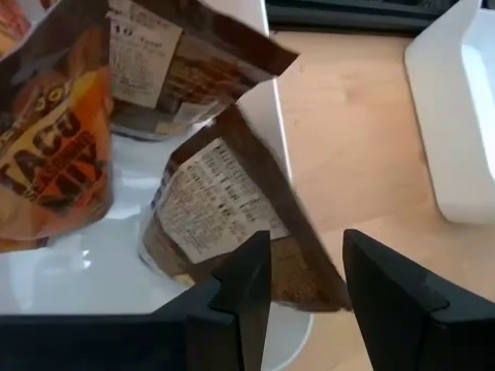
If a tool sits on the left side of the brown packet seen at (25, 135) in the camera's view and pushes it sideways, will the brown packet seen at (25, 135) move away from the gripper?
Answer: No.
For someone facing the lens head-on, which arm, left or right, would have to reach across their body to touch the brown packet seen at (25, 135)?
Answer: Left.
